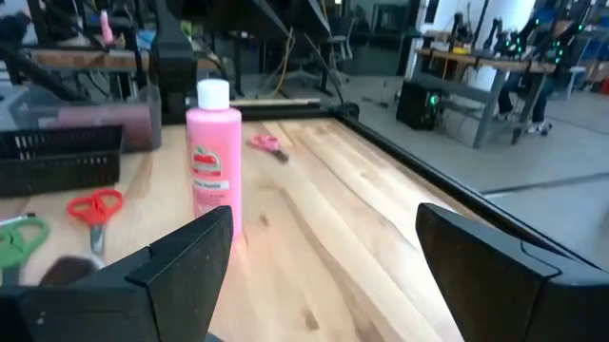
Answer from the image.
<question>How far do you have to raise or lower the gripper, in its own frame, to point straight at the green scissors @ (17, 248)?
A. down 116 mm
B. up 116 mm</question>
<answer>A</answer>
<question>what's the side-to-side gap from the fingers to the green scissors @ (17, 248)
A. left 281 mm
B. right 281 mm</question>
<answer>A</answer>
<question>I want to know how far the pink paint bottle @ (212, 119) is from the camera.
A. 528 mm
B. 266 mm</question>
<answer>B</answer>
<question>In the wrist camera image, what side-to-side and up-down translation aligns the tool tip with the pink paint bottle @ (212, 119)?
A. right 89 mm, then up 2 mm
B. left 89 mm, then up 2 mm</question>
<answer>B</answer>
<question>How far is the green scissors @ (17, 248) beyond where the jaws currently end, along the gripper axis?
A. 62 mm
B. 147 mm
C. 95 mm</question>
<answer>B</answer>
